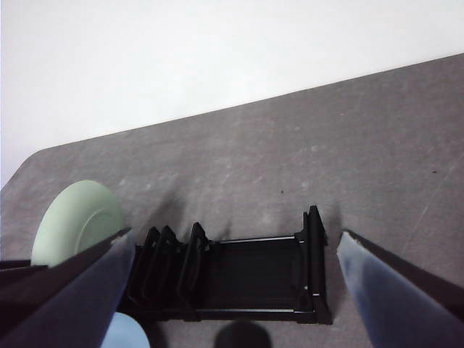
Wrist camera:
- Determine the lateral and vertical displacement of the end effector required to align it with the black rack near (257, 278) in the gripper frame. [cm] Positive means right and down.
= [2.7, 22.8]
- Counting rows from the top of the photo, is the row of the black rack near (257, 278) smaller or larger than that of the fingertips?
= larger
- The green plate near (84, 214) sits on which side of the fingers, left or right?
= left
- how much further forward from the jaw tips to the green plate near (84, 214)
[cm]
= 27.0
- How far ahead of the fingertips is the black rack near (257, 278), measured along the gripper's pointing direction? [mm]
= 254
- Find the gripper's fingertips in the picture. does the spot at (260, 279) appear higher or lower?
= lower
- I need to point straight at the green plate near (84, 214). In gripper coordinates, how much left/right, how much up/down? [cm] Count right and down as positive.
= [-20.2, 13.6]
